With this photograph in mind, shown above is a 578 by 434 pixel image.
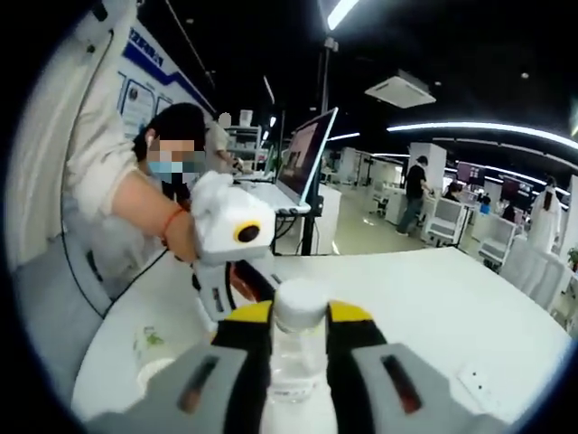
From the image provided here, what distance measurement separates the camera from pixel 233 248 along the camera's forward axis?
171mm

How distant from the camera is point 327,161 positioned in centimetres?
540.4

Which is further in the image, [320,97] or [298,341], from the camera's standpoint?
[320,97]

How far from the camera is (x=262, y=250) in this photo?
0.198 meters

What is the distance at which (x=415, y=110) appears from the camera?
309.0 centimetres

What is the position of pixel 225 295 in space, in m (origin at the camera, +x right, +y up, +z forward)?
(-0.072, -0.076, 0.171)

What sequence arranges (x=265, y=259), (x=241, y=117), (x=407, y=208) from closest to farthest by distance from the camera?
(x=265, y=259)
(x=407, y=208)
(x=241, y=117)

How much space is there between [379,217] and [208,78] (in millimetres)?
4939

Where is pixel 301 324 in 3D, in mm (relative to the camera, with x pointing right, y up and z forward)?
(2, -63, 102)

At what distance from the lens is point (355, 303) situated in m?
0.344

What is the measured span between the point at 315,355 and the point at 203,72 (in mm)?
4336

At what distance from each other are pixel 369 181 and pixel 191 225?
5703mm

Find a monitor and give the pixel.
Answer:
(305, 155)

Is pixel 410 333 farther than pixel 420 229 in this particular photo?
No

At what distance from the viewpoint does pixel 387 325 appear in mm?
281

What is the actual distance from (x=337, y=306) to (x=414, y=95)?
341.2 centimetres

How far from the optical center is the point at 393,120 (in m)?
4.042

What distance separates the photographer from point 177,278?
0.341 m
